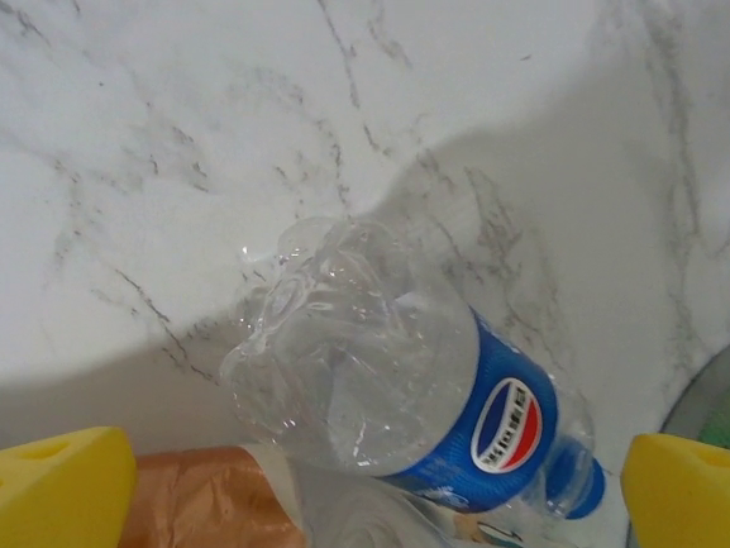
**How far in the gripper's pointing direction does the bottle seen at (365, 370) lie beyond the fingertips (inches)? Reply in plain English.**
In the gripper's forward direction, the gap from the tips to the bottle seen at (365, 370) measures 0.9 inches.

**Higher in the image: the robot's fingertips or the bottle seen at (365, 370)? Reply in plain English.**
In the image, the bottle seen at (365, 370) appears higher than the robot's fingertips.

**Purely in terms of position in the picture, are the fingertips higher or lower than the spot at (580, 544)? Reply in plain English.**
In the picture, the fingertips appear higher than the spot at (580, 544).

